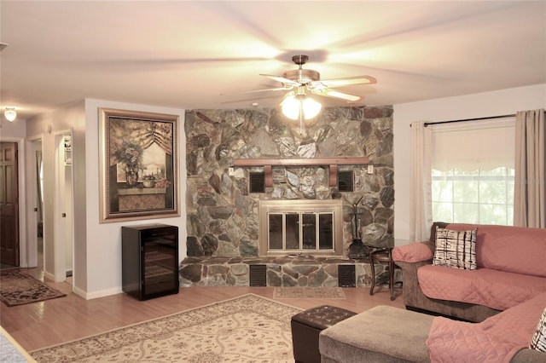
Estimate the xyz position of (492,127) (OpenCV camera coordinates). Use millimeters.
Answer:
(2537, -626, 4875)

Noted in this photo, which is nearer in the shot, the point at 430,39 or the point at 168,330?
the point at 430,39

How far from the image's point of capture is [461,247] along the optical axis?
4.28 meters

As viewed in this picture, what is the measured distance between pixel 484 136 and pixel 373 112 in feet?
4.71

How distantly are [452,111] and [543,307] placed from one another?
2.86m

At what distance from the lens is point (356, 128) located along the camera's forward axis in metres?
5.78

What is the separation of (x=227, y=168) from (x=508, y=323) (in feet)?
13.4

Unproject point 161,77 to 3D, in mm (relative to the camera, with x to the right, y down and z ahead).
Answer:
(-1052, -979, 3988)

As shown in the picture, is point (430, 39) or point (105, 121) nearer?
point (430, 39)

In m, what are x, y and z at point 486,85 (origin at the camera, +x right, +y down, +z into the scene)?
(2.30, -1.03, 4.55)

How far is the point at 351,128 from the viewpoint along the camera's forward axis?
579cm

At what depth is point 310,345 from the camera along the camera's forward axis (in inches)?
116

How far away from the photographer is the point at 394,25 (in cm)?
269

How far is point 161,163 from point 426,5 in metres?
4.13

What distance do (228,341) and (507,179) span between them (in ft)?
11.7

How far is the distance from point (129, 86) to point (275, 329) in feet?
9.31

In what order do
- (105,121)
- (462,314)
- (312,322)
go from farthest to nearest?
1. (105,121)
2. (462,314)
3. (312,322)

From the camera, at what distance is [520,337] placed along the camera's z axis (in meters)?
2.37

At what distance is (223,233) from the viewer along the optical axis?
19.5ft

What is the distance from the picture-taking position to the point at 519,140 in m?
4.55

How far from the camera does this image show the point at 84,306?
4.77 metres

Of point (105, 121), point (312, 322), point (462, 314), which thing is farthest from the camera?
point (105, 121)

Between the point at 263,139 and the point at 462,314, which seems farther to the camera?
the point at 263,139
